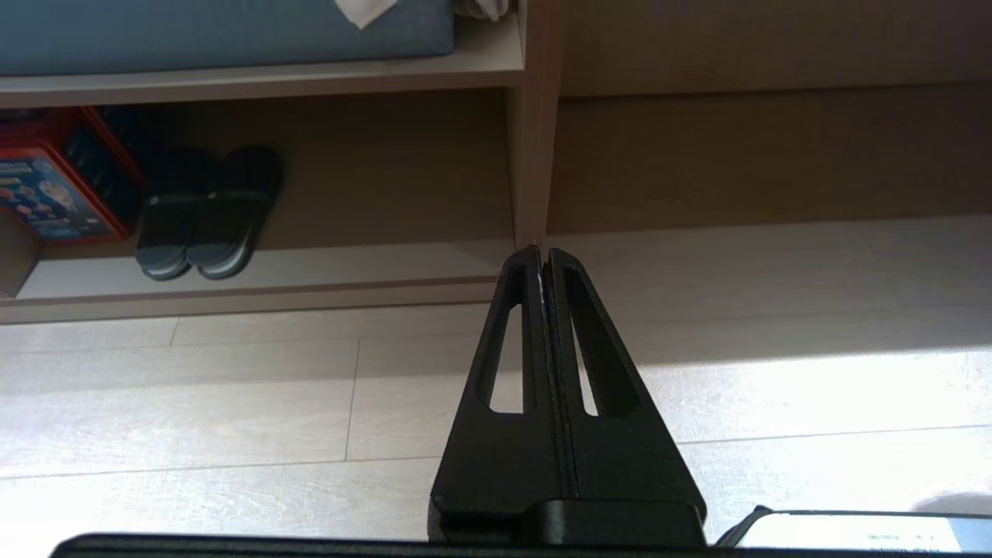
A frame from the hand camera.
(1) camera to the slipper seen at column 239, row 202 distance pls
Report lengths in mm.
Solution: 832
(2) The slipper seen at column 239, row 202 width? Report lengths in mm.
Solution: 103
